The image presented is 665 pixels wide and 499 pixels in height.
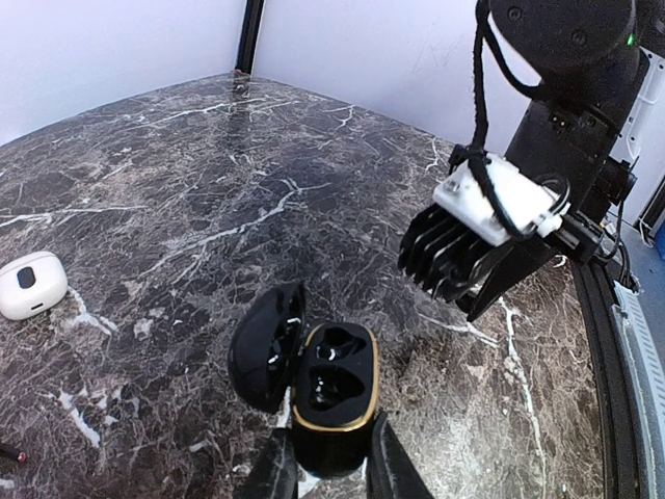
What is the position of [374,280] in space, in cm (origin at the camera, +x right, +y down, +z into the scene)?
(4.0, 2.3, 27.8)

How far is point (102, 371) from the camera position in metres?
0.166

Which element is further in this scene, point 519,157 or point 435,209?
point 519,157

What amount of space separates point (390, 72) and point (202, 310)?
65.7cm

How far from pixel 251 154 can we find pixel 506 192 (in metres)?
0.328

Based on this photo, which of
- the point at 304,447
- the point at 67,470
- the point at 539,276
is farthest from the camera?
the point at 539,276

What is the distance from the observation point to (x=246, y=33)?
726mm

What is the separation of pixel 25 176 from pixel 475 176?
408mm

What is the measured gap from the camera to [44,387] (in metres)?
0.145

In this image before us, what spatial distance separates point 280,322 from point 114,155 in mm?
356

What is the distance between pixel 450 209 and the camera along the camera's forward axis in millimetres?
131

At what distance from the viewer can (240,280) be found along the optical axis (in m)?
0.247

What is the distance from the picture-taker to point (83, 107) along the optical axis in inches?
17.47

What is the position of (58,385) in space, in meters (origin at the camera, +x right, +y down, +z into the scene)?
(-0.147, 0.074, 0.150)

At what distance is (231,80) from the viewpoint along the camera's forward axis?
65.8cm

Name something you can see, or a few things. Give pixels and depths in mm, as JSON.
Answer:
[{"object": "open black charging case", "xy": [330, 400], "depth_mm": 88}]

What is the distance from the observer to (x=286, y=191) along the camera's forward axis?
352 millimetres

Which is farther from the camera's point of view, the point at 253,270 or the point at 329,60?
the point at 329,60
